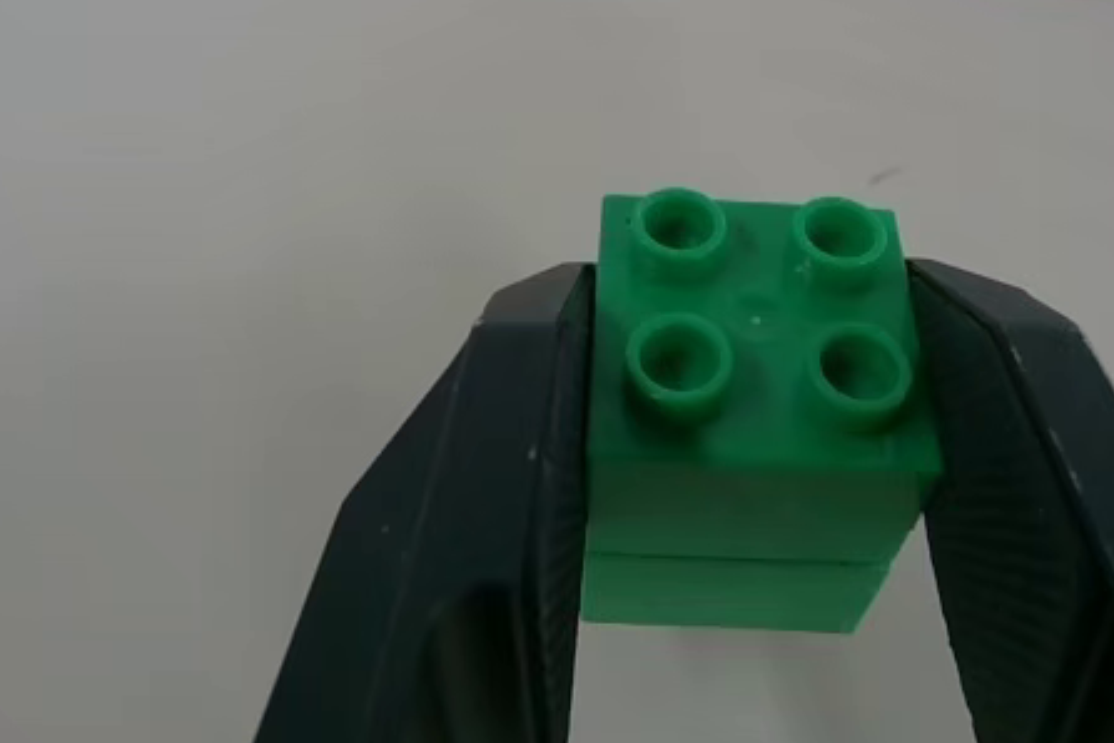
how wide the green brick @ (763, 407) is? roughly 2.7 centimeters
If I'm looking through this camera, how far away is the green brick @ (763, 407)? I'd estimate 8.4 centimeters.
